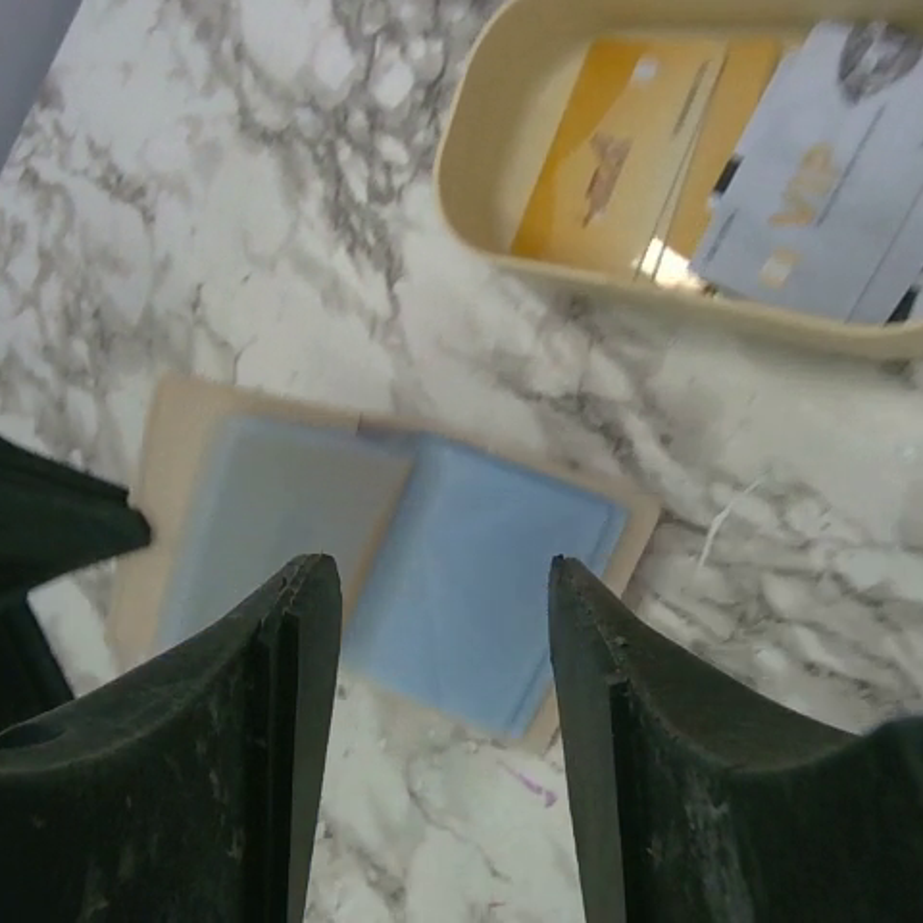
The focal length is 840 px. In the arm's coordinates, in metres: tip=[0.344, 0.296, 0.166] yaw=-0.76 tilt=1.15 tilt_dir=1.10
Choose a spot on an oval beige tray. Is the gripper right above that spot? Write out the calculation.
Oval beige tray: at (535, 39)
Spot straight below the gripper: (703, 595)
Offset right in the picture: about -0.037 m
Offset up in the picture: about 0.198 m
Picture right, in the arm's axes = (cos(yaw), sin(yaw)) = (cos(-0.76), sin(-0.76)) = (0.725, -0.689)
Picture up, in the arm's axes = (-sin(yaw), cos(yaw)) = (0.689, 0.725)
Move = offset right * picture right + offset up * picture up = -0.037 * (0.725, -0.689) + 0.198 * (0.689, 0.725) = (0.110, 0.169) m
Goal = tip + move = (0.344, 0.296) + (0.110, 0.169) = (0.454, 0.465) m
Length of the move = sqrt(0.110^2 + 0.169^2) = 0.202 m
Lined up (within 0.02 m)? 0.202 >= 0.02, so no
